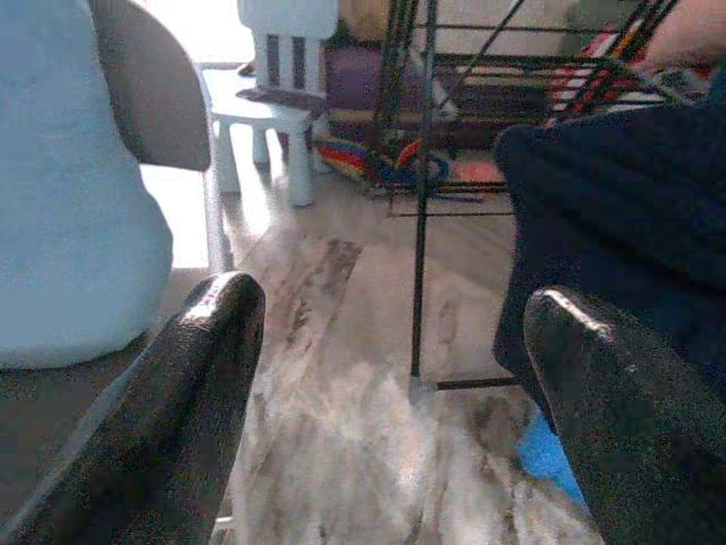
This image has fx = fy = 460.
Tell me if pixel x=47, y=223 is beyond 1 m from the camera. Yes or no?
No
